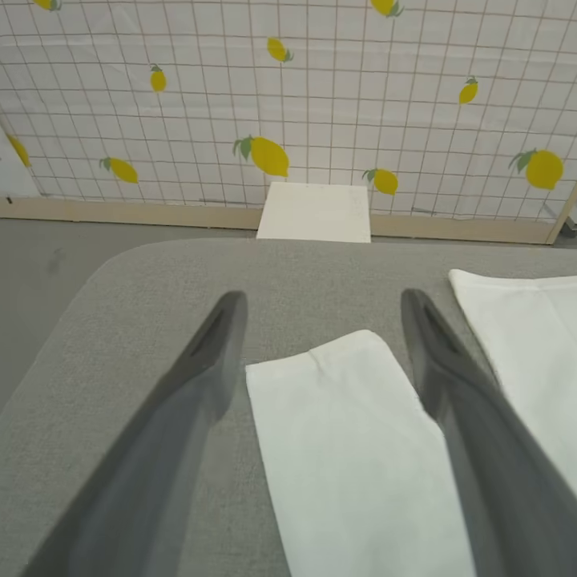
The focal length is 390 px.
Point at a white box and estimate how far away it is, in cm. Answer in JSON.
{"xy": [314, 213], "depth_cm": 81.6}
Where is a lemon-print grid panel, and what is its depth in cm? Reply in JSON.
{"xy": [319, 96], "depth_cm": 76.1}
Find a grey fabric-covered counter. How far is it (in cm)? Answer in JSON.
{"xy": [118, 336], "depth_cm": 32.9}
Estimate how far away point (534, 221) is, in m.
0.924
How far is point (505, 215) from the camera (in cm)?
92.0
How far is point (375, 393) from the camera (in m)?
0.275
